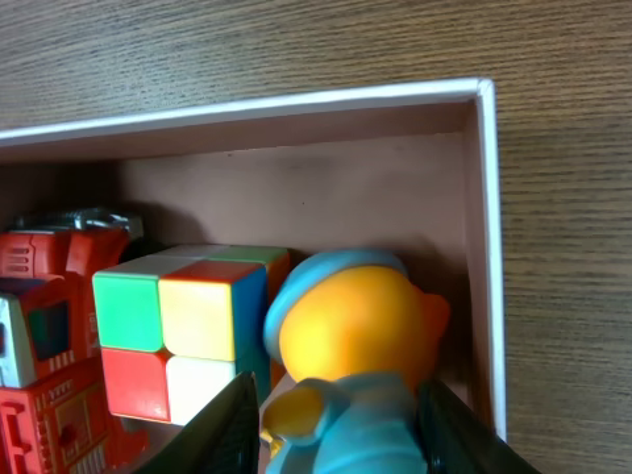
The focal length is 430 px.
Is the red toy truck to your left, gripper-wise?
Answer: yes
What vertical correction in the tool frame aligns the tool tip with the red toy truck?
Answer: down 3.0 centimeters
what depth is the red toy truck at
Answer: 13.0 centimeters
